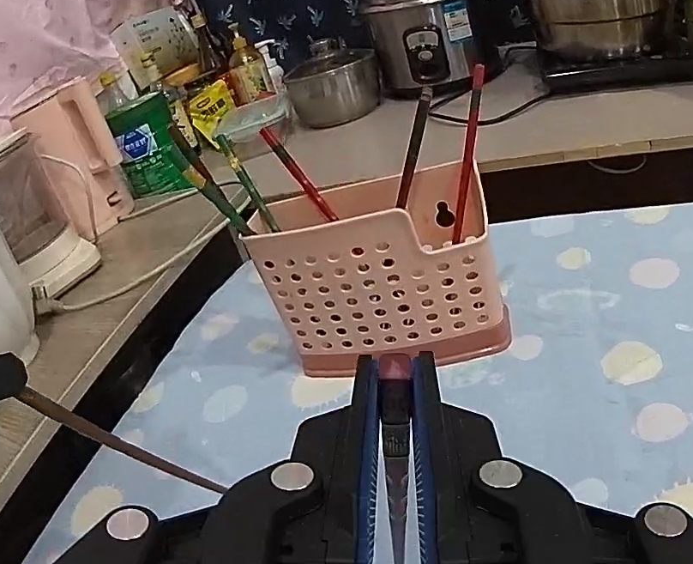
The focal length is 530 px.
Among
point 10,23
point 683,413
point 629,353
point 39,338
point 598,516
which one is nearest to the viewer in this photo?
point 598,516

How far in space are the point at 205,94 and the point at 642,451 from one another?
3.444ft

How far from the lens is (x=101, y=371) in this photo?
50.8cm

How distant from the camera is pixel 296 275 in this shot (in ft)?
1.381

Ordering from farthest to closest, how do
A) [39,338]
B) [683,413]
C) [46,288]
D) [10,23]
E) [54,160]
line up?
[10,23]
[54,160]
[46,288]
[39,338]
[683,413]

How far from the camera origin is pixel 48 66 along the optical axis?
33.22 inches

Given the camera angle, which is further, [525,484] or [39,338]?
[39,338]

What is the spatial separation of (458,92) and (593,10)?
30.6cm

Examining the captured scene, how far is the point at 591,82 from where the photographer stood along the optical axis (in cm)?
74.1

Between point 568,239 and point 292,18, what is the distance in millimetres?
1013

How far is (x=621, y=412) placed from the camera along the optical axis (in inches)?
12.80

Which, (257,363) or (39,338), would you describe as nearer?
(257,363)

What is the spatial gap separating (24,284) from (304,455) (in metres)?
0.569

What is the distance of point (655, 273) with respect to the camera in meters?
0.421

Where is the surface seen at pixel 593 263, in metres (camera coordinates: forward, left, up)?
(0.466, -0.233, 0.015)

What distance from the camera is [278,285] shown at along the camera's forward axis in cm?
42.8

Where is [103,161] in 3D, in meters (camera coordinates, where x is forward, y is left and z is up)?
(0.761, 0.386, 0.181)

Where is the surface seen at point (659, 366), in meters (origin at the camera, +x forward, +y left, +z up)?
(0.341, -0.228, -0.067)

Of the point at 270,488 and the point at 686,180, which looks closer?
the point at 270,488

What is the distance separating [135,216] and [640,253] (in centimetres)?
72.6

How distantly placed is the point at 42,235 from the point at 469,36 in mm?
797

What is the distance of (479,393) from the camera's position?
1.286ft

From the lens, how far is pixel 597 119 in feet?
2.172
